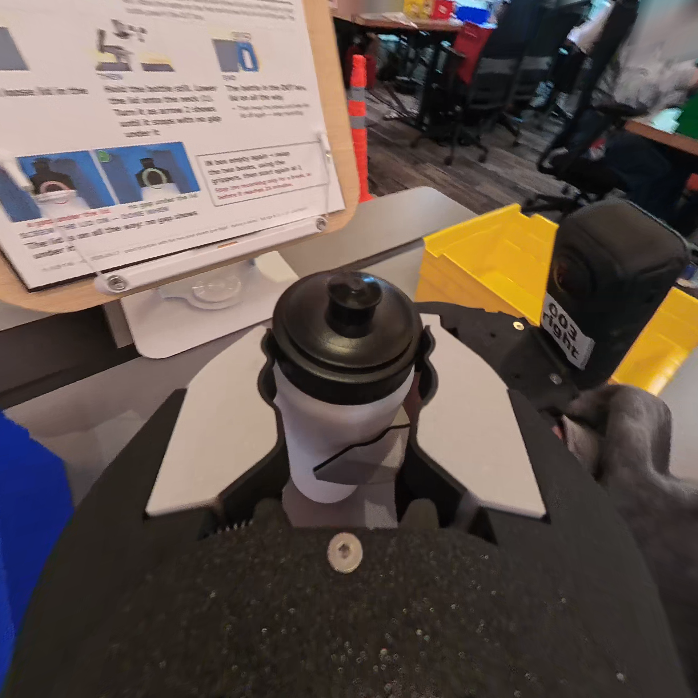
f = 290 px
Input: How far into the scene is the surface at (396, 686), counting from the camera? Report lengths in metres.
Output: 0.037 metres
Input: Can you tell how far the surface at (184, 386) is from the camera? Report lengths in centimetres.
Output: 32.4 centimetres
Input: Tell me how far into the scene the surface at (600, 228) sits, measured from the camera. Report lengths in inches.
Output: 4.6 inches
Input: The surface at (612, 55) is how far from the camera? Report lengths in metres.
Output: 1.288 metres
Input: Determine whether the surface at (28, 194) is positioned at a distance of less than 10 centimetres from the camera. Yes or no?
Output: No
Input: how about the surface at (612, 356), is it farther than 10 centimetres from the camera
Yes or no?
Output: Yes
